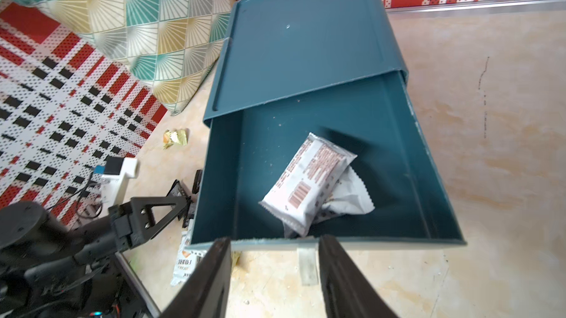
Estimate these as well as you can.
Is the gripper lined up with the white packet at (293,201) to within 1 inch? Nope.
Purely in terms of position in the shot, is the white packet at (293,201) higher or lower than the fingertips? Higher.
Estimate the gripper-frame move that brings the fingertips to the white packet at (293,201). Right 0.7 inches, then down 1.5 inches, then forward 2.9 inches.
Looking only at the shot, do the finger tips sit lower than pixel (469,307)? Nope.
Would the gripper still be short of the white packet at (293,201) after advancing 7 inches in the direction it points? Nope.
